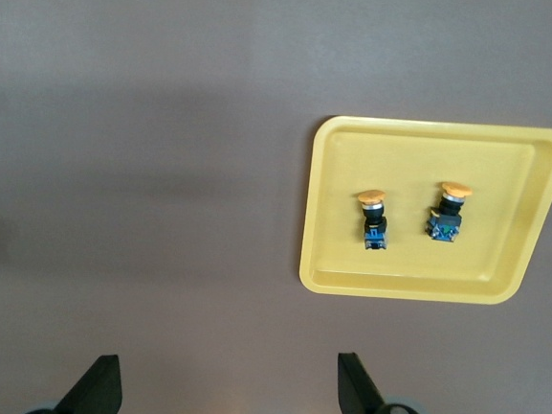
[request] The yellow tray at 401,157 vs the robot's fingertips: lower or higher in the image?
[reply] higher
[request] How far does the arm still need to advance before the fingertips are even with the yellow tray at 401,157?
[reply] ~14.3 inches
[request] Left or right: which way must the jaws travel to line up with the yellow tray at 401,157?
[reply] right
